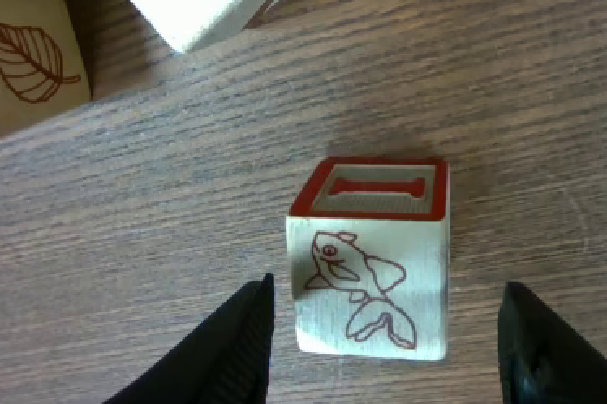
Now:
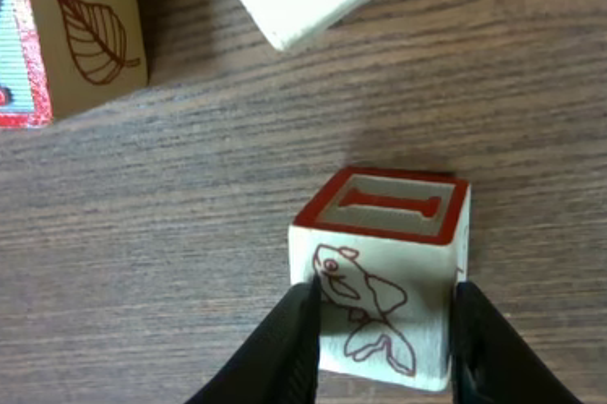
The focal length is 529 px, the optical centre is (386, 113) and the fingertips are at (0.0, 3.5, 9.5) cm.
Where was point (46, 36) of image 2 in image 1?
out of view
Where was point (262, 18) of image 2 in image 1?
[161, 25]
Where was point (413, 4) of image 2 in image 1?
out of view
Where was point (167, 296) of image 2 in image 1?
[138, 299]
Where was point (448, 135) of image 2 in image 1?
[376, 120]
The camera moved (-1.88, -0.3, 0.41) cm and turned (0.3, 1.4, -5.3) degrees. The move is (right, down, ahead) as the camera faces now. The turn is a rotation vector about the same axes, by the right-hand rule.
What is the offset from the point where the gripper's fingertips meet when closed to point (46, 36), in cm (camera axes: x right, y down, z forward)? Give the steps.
Match in image 1: out of view, so can't triangulate
Depth by eye ≈ 9.1 cm
Right of the camera = (x - centre x) · depth / focal length = (46 - 386) · 9.1 / 529 = -5.8 cm
Down from the camera = (y - centre y) · depth / focal length = (36 - 113) · 9.1 / 529 = -1.3 cm
Offset = (right, down, depth) - fingertips = (-5.8, -1.3, 9.1) - (0.0, 3.5, 9.5) = (-5.8, -4.8, -0.4) cm
If I closed now, would that point be between the fingertips? no
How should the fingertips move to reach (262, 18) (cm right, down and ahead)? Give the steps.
Match in image 1: (161, 25)
Lens distortion: small
Without the rotation = (161, 25) rotated by (-0.3, -1.4, 5.3) degrees = (155, 6)
Parallax in x = 155 - 262 = -107 px
Pixels from centre = 155 - 386 = -231 px
Depth = (focal length · move right - pixels from centre · move ahead) / parallax = (529 · (-1.88) - (-231) · 0.41) / (-107) = (-994.52 - (-94.71)) / (-107) = -899.81 / (-107) = 8.4 cm
Right of the camera = (x - centre x) · depth / focal length = (262 - 386) · 8.4 / 529 = -2.0 cm
Down from the camera = (y - centre y) · depth / focal length = (18 - 113) · 8.4 / 529 = -1.5 cm
Offset = (right, down, depth) - fingertips = (-2.0, -1.5, 8.4) - (0.0, 3.5, 9.5) = (-2.0, -5.0, -1.1) cm
If I closed now, would that point be between the fingertips? no
